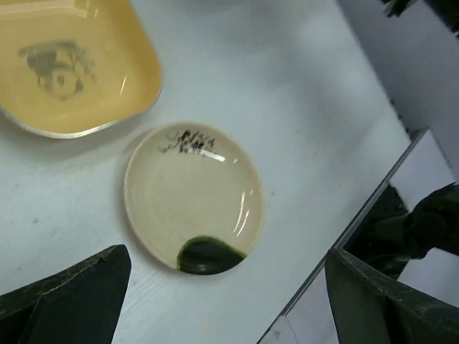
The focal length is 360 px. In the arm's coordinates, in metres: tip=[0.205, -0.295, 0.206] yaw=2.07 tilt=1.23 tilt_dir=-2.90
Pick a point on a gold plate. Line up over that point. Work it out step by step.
Gold plate: at (192, 198)
Spot straight below the gripper: (98, 283)
Offset right in the image ≈ 0.081 m
Offset up in the image ≈ 0.087 m
Image right, in the arm's axes = (cos(yaw), sin(yaw)) = (cos(2.07), sin(2.07)) = (-0.479, 0.878)
Image up, in the arm's axes = (-sin(yaw), cos(yaw)) = (-0.878, -0.479)
Move = offset right × image right + offset up × image up = 0.081 × (-0.479, 0.878) + 0.087 × (-0.878, -0.479) = (-0.115, 0.029) m
Target = tip + move = (0.205, -0.295) + (-0.115, 0.029) = (0.090, -0.266) m
Distance to move = √((-0.115)² + 0.029²) = 0.119 m
Lined up before moving (within 0.02 m)? 0.119 ≥ 0.02, so no
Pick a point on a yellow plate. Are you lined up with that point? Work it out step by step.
Yellow plate: at (52, 60)
Spot straight below the gripper: (98, 283)
Offset right in the image ≈ -0.060 m
Offset up in the image ≈ 0.184 m
Image right, in the arm's axes = (cos(yaw), sin(yaw)) = (cos(2.07), sin(2.07)) = (-0.479, 0.878)
Image up, in the arm's axes = (-sin(yaw), cos(yaw)) = (-0.878, -0.479)
Move = offset right × image right + offset up × image up = -0.060 × (-0.479, 0.878) + 0.184 × (-0.878, -0.479) = (-0.133, -0.141) m
Target = tip + move = (0.205, -0.295) + (-0.133, -0.141) = (0.072, -0.436) m
Distance to move = √((-0.133)² + (-0.141)²) = 0.194 m
Lined up (within 0.02 m)? 0.194 ≥ 0.02, so no
